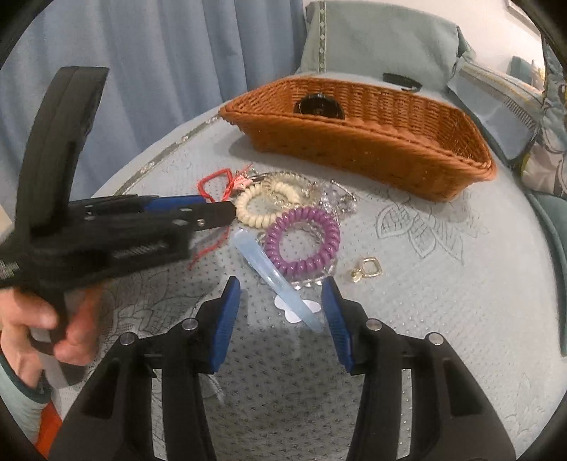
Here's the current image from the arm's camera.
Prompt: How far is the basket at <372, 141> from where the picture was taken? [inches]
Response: 5.6 inches

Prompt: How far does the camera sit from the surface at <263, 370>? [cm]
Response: 10.3 centimeters

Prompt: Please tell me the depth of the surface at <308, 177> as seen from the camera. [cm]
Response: 20.9 centimeters

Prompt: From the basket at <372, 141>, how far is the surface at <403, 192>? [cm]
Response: 7.1 centimeters

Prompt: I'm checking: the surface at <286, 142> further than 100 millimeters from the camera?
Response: yes

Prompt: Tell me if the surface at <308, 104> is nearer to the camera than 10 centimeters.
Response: no

